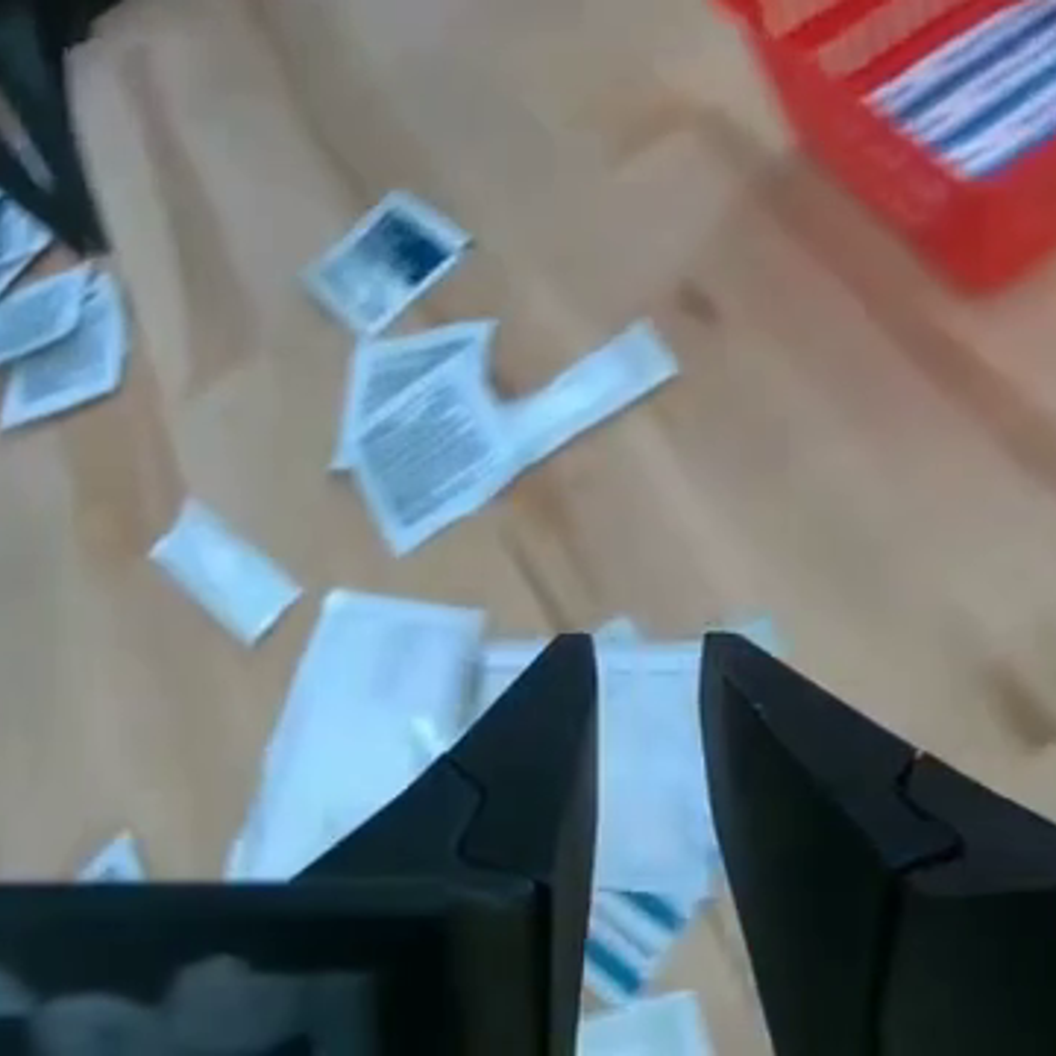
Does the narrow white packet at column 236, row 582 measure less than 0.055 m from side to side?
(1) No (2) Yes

2

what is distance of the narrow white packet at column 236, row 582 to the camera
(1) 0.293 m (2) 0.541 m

1

